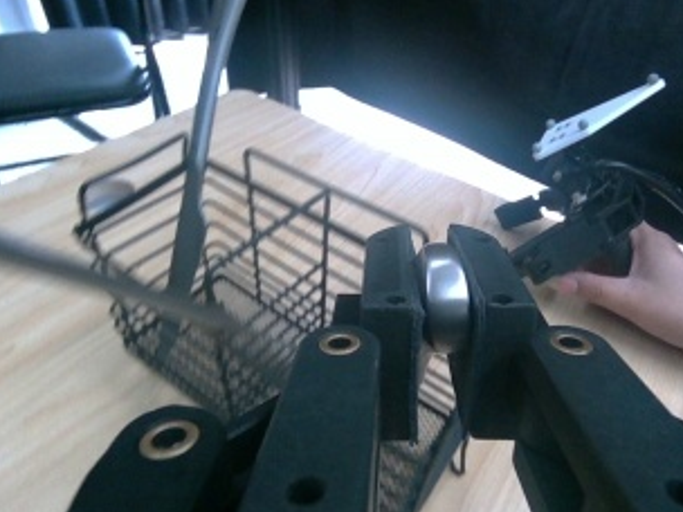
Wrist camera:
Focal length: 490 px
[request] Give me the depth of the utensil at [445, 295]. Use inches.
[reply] 3.4 in or so.
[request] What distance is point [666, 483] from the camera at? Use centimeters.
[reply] I'd say 4.7 cm.
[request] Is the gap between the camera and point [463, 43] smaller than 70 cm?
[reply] No.
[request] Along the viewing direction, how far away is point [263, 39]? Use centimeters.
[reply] About 142.8 cm from the camera.
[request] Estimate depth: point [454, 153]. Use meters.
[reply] It's about 1.424 m away.
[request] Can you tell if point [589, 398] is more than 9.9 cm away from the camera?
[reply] No.
